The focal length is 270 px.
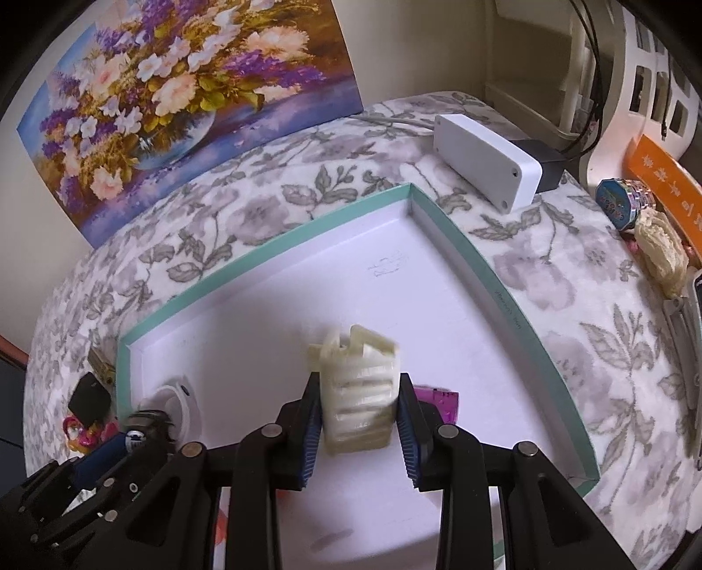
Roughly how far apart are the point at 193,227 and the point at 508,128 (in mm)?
407

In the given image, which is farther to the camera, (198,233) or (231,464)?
(198,233)

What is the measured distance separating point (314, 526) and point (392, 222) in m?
0.217

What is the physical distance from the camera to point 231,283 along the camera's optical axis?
19.0 centimetres

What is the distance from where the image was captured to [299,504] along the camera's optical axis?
0.125 metres

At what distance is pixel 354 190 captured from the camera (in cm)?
22.9

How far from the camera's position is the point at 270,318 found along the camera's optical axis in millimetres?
184

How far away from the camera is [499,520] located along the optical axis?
99 mm

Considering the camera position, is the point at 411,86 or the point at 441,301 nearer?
the point at 441,301

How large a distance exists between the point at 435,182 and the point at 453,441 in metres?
0.216

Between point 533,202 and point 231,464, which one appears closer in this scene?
point 231,464

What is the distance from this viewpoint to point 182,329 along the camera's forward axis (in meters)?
0.197

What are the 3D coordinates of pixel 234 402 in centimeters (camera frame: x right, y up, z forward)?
(-8.1, -6.3, 16.1)

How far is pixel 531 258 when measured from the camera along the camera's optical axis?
167 mm

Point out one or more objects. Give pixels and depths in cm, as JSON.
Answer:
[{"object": "white case", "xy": [487, 162], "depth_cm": 17.5}]

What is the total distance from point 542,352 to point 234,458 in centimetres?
14.2

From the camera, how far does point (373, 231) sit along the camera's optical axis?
0.200 m

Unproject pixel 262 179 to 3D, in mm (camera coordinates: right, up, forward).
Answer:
(-105, 145, 267)
